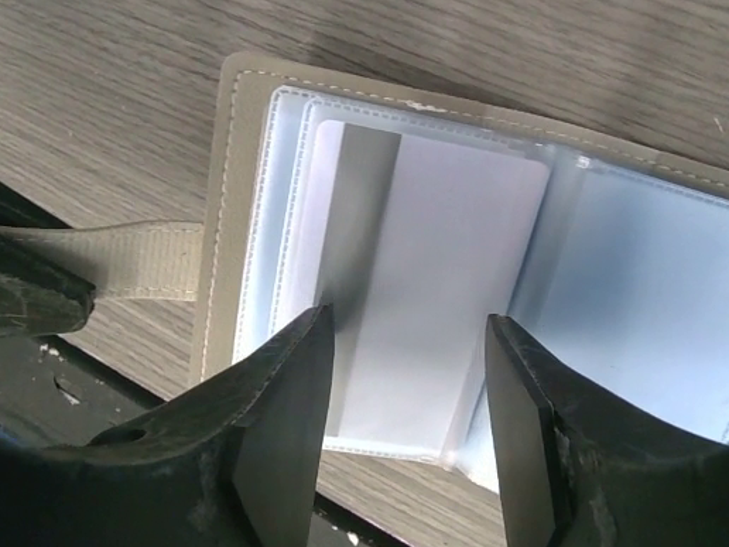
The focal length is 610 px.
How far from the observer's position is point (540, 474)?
82mm

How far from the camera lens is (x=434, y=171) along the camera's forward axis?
0.134 metres

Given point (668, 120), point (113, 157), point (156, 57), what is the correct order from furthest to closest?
point (113, 157) → point (156, 57) → point (668, 120)

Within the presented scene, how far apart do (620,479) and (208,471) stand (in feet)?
0.135

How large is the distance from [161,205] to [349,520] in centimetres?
12.4

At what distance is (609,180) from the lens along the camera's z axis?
0.130 metres

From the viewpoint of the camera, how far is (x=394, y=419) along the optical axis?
0.162m

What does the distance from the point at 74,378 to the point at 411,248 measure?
0.173 meters

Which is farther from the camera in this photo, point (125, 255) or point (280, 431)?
point (125, 255)

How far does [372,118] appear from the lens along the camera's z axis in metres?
0.130

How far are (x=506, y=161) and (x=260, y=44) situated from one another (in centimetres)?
8.0

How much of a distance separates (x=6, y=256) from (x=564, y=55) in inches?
4.92

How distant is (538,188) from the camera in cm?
13.5

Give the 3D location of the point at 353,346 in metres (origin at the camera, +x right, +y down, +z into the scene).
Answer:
(-0.002, 0.018, 0.153)

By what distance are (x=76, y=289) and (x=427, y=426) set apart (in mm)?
91

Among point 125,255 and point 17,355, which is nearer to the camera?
point 125,255

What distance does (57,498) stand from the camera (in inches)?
1.78

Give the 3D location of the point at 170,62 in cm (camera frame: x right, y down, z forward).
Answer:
(-5.7, -6.2, 18.4)

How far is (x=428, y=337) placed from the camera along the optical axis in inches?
5.94

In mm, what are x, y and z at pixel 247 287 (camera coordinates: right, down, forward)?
(-27, 3, 147)

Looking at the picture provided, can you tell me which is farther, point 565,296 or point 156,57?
point 156,57

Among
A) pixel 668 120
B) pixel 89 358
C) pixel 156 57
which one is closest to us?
pixel 668 120

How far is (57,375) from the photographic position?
0.839 ft
